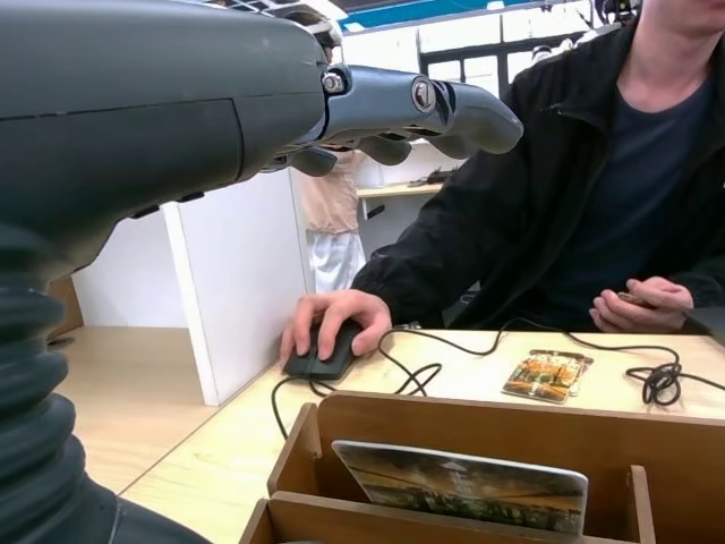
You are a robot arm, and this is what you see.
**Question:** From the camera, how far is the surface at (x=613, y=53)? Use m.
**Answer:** 0.703 metres

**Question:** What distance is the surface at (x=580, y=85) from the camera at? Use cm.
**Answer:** 71.0 centimetres

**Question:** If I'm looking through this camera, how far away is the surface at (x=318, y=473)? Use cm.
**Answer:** 16.8 centimetres

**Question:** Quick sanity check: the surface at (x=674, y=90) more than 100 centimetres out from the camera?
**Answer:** No

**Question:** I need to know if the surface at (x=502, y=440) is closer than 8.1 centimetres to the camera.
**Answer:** No

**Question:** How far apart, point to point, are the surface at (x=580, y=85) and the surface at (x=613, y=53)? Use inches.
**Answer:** 2.6 inches

